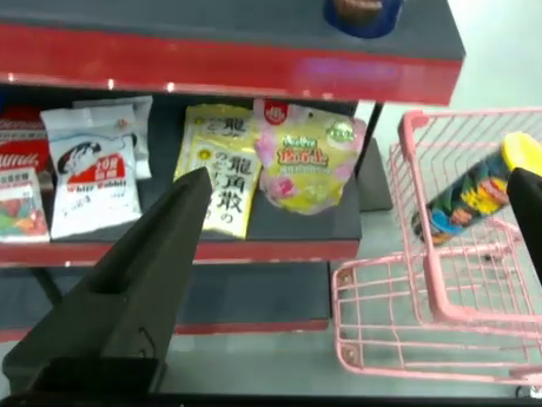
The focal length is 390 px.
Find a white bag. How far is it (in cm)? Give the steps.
Position in the image: (97, 204)
Edges: (87, 109), (97, 229)
Apparent span = sqrt((97 - 87)^2 + (229 - 109)^2) = 120 px
Actual span: about 21.3 cm
Distance from the camera = focal length * actual span / apparent span = 390 * 21.3 / 120 = 69.2 cm
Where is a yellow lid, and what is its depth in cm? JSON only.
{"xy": [523, 152], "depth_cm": 44.8}
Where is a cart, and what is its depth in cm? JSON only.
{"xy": [442, 313], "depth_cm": 43.9}
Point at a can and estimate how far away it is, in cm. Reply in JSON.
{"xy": [474, 198], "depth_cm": 49.9}
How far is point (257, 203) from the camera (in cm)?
70.1
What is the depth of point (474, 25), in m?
2.054
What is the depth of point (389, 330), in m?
1.091
